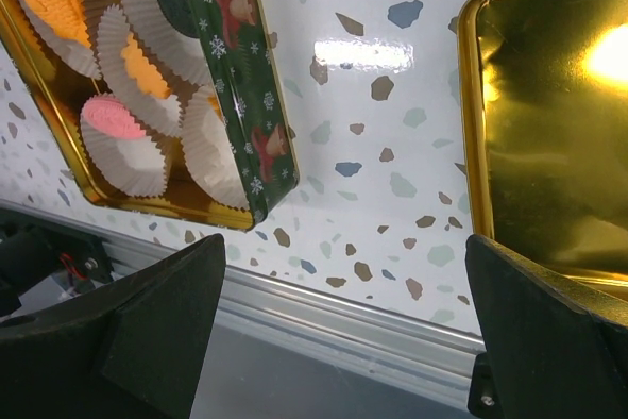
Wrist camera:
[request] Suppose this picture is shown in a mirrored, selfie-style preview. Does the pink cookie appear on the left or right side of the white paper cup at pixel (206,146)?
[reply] Right.
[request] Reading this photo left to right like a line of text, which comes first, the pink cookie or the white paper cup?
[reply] The pink cookie.
